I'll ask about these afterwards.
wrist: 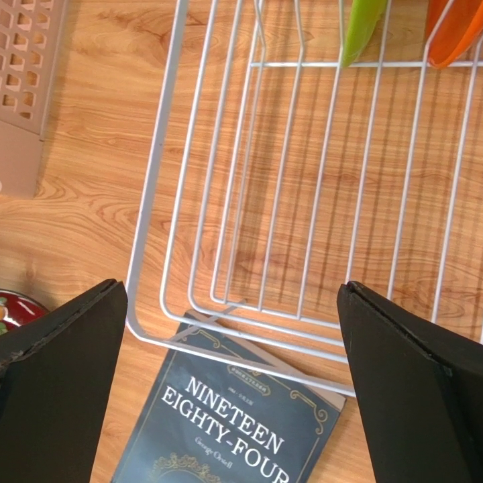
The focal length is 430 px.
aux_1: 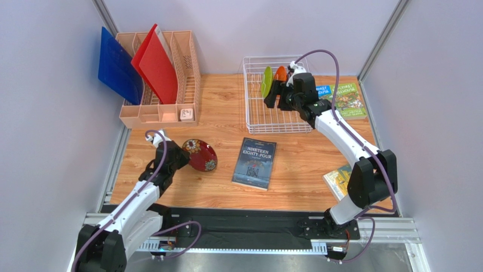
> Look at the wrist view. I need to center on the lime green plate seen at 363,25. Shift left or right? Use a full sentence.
Compared with the jaws, the lime green plate seen at 363,25 is off to the right.
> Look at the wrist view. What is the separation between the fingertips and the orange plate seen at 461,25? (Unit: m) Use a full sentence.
Measured at the fingertips, my distance to the orange plate seen at 461,25 is 0.217 metres.
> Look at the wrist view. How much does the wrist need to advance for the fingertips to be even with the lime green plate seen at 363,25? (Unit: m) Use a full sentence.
Counting only the direction the gripper points, the lime green plate seen at 363,25 is ahead of the jaw tips by 0.197 metres.
